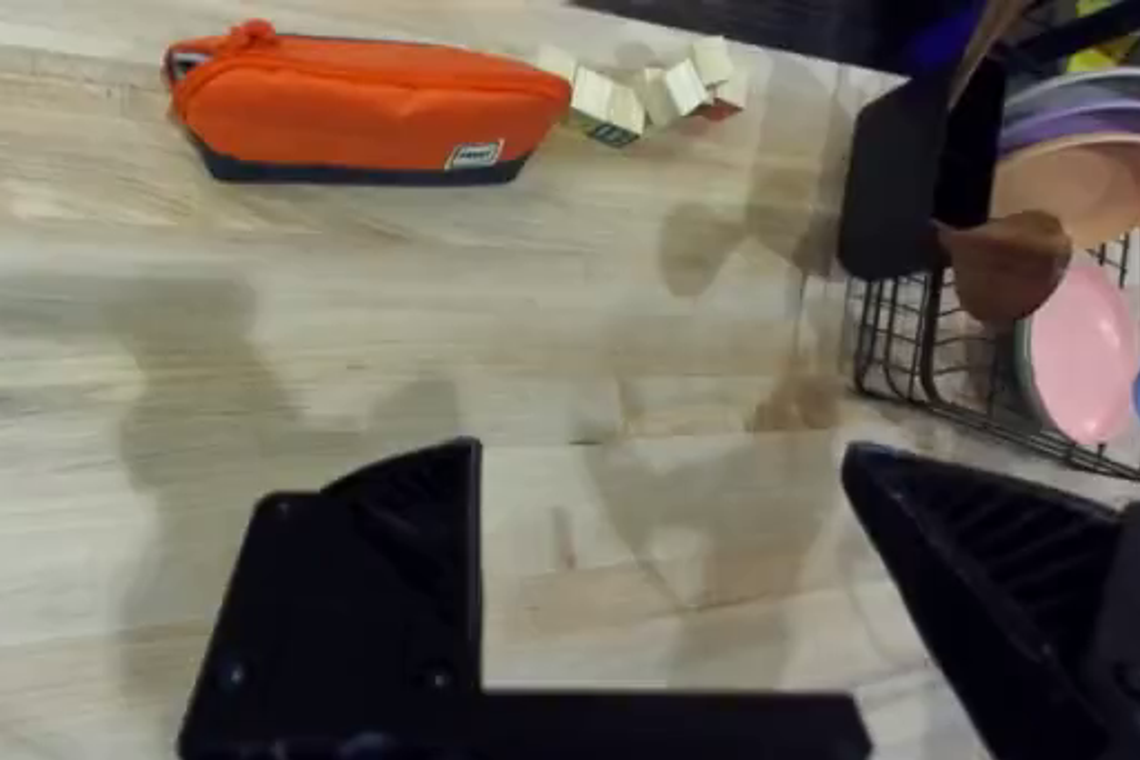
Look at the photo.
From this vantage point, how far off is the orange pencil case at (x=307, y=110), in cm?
Approximately 42.6 cm.

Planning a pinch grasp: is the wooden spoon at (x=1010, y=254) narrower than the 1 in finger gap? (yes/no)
No.

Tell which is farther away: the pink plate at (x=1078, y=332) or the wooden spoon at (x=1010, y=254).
The pink plate.

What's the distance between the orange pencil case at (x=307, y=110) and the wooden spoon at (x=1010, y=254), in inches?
Approximately 16.2 in.

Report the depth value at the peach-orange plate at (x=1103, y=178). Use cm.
Approximately 67.9 cm.

